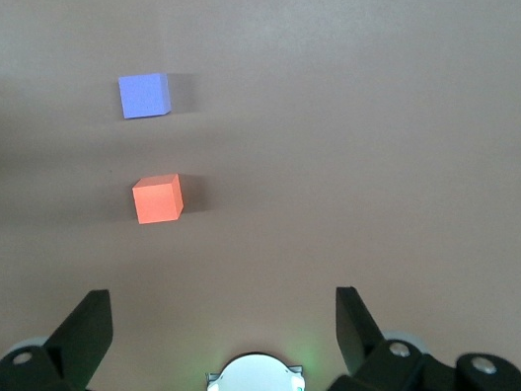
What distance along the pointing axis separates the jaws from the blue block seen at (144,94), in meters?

About 0.404 m.

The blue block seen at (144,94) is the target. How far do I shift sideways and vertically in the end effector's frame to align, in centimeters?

You'd move 13.7 cm left and 10.3 cm up.

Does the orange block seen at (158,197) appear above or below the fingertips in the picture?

In the picture, the orange block seen at (158,197) is above the fingertips.

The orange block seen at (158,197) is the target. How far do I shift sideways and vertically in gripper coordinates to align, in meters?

Move 0.125 m left and 0.054 m down.

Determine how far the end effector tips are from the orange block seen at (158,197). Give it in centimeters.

I estimate 44.3 cm.

